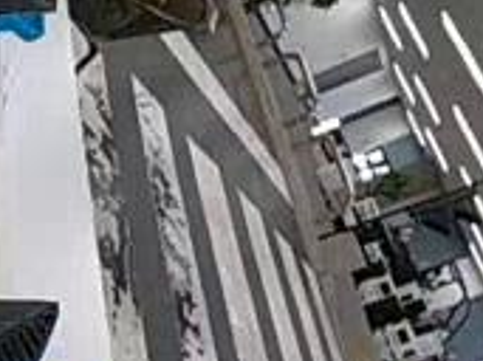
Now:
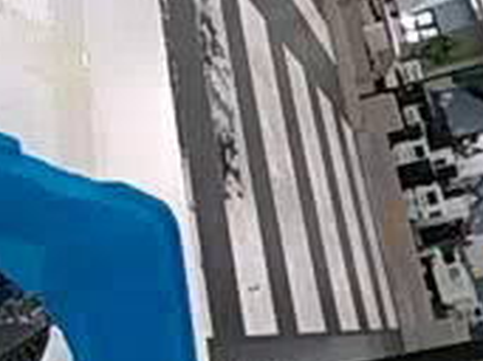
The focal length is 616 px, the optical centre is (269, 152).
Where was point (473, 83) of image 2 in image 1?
[429, 216]
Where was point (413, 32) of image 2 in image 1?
[366, 170]
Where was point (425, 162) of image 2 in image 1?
[391, 298]
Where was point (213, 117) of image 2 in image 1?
[168, 270]
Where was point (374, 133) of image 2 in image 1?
[337, 274]
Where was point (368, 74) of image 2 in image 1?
[326, 215]
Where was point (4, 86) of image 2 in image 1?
out of view
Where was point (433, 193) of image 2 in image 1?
[404, 330]
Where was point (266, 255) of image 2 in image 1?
out of view
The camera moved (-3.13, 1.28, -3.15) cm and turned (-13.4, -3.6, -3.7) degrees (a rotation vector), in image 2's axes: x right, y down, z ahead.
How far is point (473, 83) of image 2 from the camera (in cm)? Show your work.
Match in image 1: (429, 216)
Lens distortion: small
Without the rotation = (429, 216) rotated by (13.4, 3.6, 3.7) degrees = (472, 83)
Parallax in x = 472 − 473 = -1 px, too small to triangulate
Depth by eye ≈ 707.4 cm
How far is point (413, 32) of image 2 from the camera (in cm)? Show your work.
Match in image 1: (366, 170)
Lens distortion: small
Without the rotation = (366, 170) rotated by (13.4, 3.6, 3.7) degrees = (412, 31)
Parallax in x = 412 − 413 = -1 px, too small to triangulate
Depth by eye ≈ 827.8 cm
